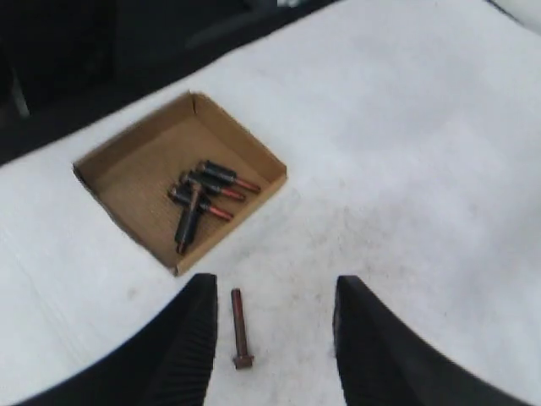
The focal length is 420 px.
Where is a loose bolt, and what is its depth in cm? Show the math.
Pixel: (238, 328)
Edge pixels: (241, 293), (243, 368)
Size in pixels = √((243 - 241)² + (368 - 293)²) = 75 px
Physical size ≈ 6.8 cm
Depth = focal length · physical size / size in pixels = 420 · 6.8 / 75 = 38.1 cm
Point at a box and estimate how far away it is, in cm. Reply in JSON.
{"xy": [140, 173], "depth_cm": 45.1}
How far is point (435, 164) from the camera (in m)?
0.523
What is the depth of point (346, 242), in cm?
45.5
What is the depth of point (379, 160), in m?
0.512
